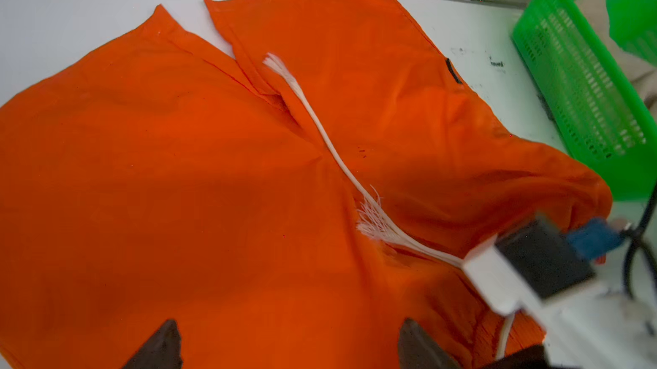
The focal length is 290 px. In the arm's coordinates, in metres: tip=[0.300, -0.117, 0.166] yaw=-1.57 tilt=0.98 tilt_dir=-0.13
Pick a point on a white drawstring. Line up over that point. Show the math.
White drawstring: pixel (321, 132)
Where the gripper would land: (248, 335)
Error right in the image ≈ 0.070 m
Error up in the image ≈ 0.184 m
Image right, in the arm's axes = (cos(yaw), sin(yaw)) = (cos(-1.57), sin(-1.57)) = (0.001, -1.000)
Image up, in the arm's axes = (-sin(yaw), cos(yaw)) = (1.000, 0.001)
Move = error right × image right + error up × image up = 0.070 × (0.001, -1.000) + 0.184 × (1.000, 0.001) = (0.184, -0.070) m
New position = tip + move = (0.300, -0.117) + (0.184, -0.070) = (0.484, -0.187) m
Distance to move = √(0.184² + (-0.070)²) = 0.197 m
Lined up to begin with (within 0.02 m)? 0.197 ≥ 0.02, so no
